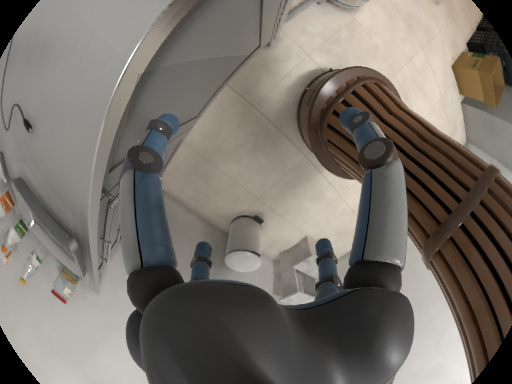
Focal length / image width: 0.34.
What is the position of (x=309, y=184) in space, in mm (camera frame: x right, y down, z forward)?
(377, -53, 1188)

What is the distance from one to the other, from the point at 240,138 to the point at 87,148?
0.948 m

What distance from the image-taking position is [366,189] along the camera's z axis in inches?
2.55

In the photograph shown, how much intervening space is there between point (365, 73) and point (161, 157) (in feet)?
2.867

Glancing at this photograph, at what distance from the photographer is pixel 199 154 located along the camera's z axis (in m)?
1.074

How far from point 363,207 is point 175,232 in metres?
1.210

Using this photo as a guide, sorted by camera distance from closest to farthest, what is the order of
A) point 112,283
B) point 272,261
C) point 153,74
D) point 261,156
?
point 153,74 < point 112,283 < point 261,156 < point 272,261

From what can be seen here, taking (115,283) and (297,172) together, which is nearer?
(115,283)

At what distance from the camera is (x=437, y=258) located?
0.232 meters

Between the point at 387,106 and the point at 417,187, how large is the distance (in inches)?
14.32

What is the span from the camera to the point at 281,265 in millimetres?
1476

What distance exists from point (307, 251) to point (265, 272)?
1.401 ft

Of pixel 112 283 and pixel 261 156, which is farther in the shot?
pixel 261 156

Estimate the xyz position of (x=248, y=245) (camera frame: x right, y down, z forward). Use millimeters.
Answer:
(-49, 349, 1099)

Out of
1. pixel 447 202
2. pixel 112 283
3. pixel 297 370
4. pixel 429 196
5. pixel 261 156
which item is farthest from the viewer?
pixel 261 156

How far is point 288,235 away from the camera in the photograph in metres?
1.470

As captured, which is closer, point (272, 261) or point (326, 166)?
point (326, 166)

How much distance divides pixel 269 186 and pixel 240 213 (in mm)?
325

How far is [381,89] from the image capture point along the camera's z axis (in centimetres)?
52.0

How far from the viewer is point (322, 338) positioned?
0.106ft

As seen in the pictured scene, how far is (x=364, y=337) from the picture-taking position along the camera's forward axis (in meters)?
0.026

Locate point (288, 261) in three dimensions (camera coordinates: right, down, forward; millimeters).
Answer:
(288, 616, 1443)

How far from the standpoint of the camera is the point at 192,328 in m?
0.022
